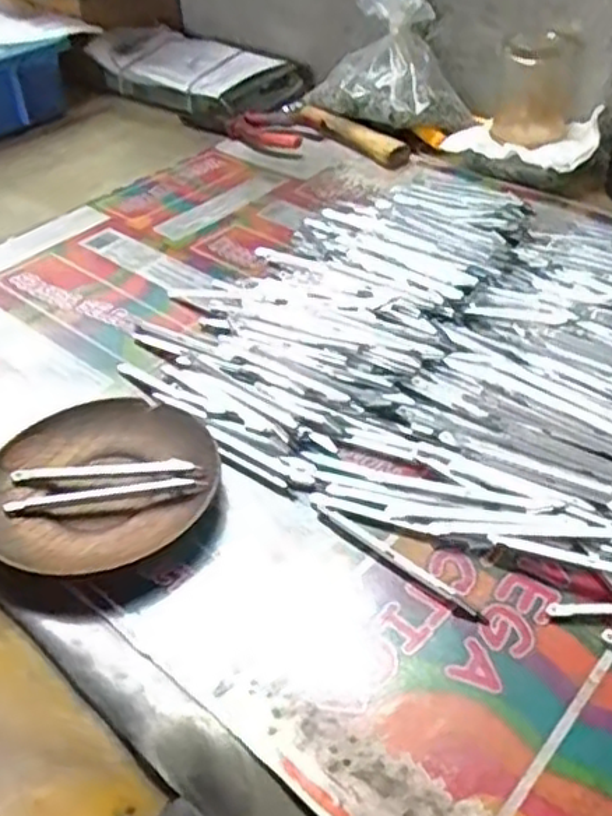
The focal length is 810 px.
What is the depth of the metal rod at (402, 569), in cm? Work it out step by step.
Edge pixels: (313, 505), (486, 621)
True size ≈ 9.5 cm
Size in pixels = √((486 − 313)² + (621 − 505)²) = 208 px
Distance = focal length × true size / size in pixels = 810 × 9.5 / 208 = 37.0 cm
